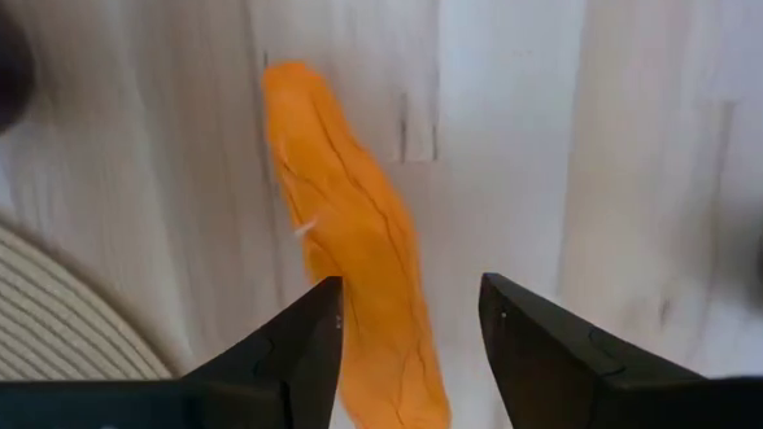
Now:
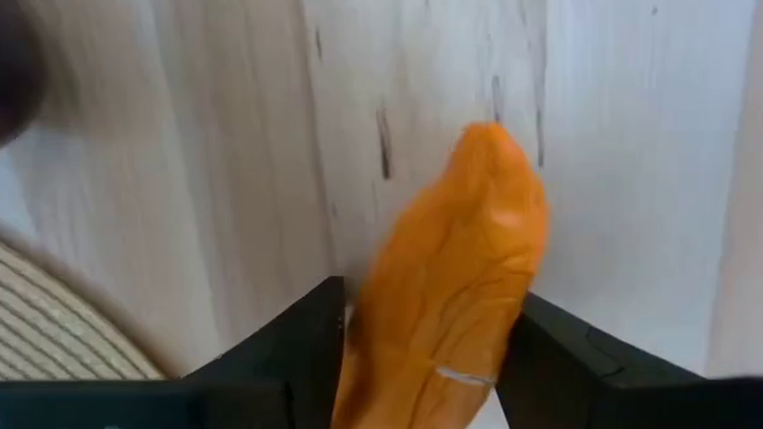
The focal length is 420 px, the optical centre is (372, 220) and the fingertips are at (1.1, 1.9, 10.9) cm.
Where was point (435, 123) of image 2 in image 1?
[359, 126]
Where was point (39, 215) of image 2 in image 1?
[21, 194]
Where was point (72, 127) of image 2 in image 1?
[48, 119]
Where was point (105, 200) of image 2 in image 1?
[82, 184]
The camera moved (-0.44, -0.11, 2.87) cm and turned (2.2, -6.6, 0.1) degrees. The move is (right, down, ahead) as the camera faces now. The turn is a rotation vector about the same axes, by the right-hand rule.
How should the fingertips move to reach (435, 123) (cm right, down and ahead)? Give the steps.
Same point in image 1: (359, 126)
Lens distortion: small
Corrected for the turn = (359, 126) rotated by (-2.2, 6.6, -0.1) degrees = (407, 143)
Disparity in x = 407 − 435 = -28 px
Pixels from centre = 407 − 372 = 35 px
Depth = (focal length × move right − pixels from centre × move ahead) / disparity = (420 × (-0.44) − 35 × 2.87) / (-28) = (-184.8 − 100.45) / (-28) = -285.25 / (-28) = 10.2 cm
Right of the camera = (x − centre x) × depth / focal length = (435 − 372) × 10.2 / 420 = 1.5 cm
Down from the camera = (y − centre y) × depth / focal length = (123 − 220) × 10.2 / 420 = -2.4 cm
From the fingertips = (right, down, depth) − fingertips = (1.5, -2.4, 10.2) − (1.1, 1.9, 10.9) = (0.4, -4.3, -0.7) cm
Is that point where the fingertips would close? no
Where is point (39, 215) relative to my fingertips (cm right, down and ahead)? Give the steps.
Same point in image 1: (21, 194)
Lens distortion: small
Corrected for the turn = (21, 194) rotated by (-2.2, 6.6, -0.1) degrees = (97, 212)
Disparity in x = 97 − 39 = 58 px
Pixels from centre = 97 − 372 = -275 px
Depth = (focal length × move right − pixels from centre × move ahead) / disparity = (420 × (-0.44) − (-275) × 2.87) / 58 = (-184.8 − (-789.25)) / 58 = 604.45 / 58 = 10.4 cm
Right of the camera ≈ -8.4 cm
Down from the camera ≈ -0.1 cm
From the fingertips = (right, down, depth) − fingertips = (-8.4, -0.1, 10.4) − (1.1, 1.9, 10.9) = (-9.5, -2.0, -0.5) cm
Is that point where the fingertips would close? no
